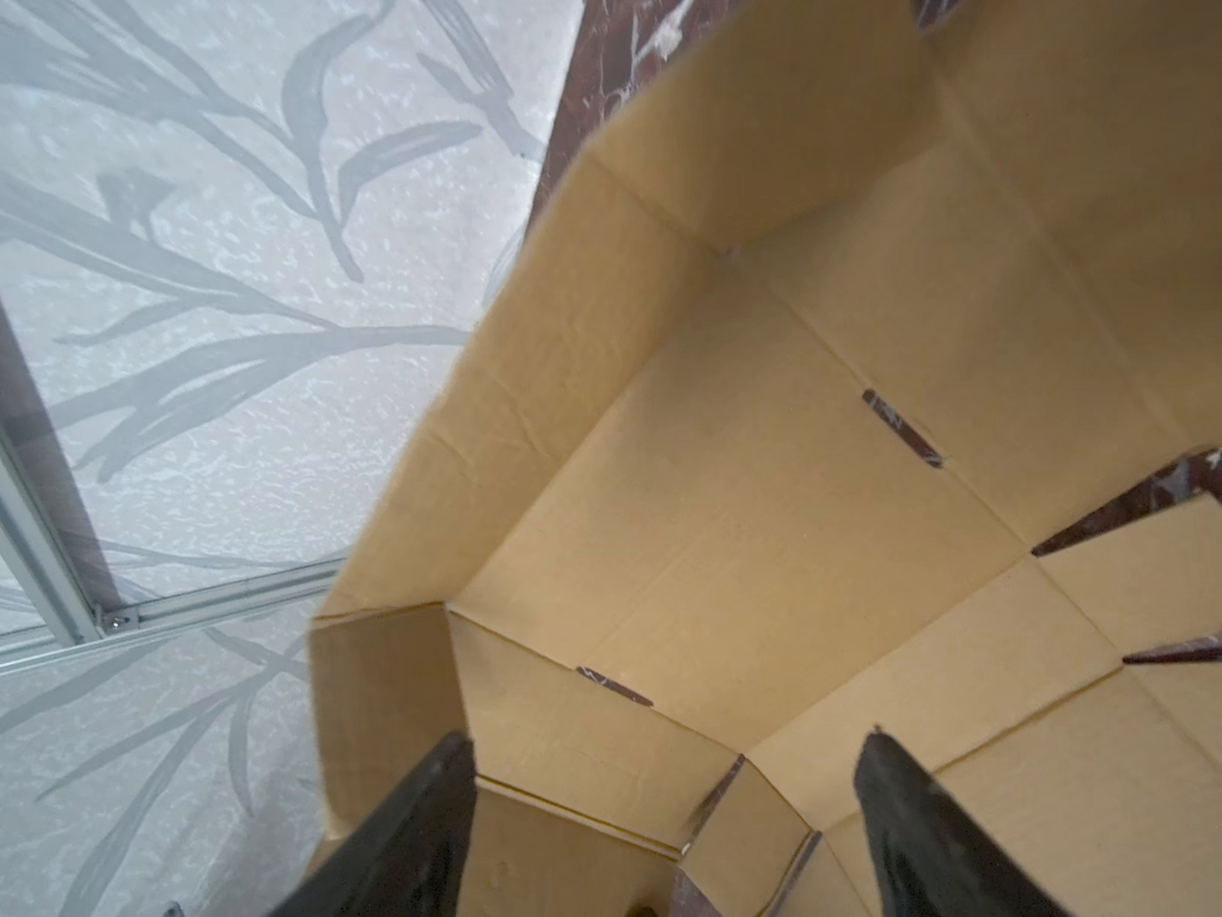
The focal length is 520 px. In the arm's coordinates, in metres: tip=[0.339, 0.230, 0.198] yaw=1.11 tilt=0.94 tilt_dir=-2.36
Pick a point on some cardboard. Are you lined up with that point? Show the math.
Cardboard: pixel (686, 536)
Going straight down, the gripper lands at: (1006, 544)
Gap right in the picture ≈ -0.068 m
Gap up in the picture ≈ 0.006 m
Picture right, in the arm's axes = (cos(yaw), sin(yaw)) = (cos(1.11), sin(1.11)) = (0.445, 0.896)
Picture up, in the arm's axes = (-sin(yaw), cos(yaw)) = (-0.896, 0.445)
Move = gap right × picture right + gap up × picture up = -0.068 × (0.445, 0.896) + 0.006 × (-0.896, 0.445) = (-0.036, -0.058) m
New position = tip + move = (0.339, 0.230) + (-0.036, -0.058) = (0.303, 0.172) m
Length of the move = √((-0.036)² + (-0.058)²) = 0.068 m
Lined up (within 0.02 m)? 0.068 ≥ 0.02, so no
